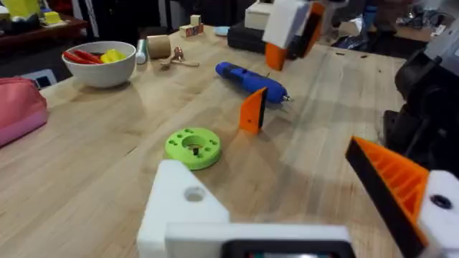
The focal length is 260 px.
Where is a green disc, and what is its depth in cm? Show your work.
Pixel: (193, 147)
Opposite edges: (166, 148), (220, 148)
Size in the image = 220 - 166 = 54 px
Real size ≈ 8.4 cm
Depth = focal length × real size / size in the image = 260 × 8.4 / 54 = 40.4 cm
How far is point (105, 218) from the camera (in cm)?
32.4
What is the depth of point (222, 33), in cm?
95.6
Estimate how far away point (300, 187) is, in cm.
37.6
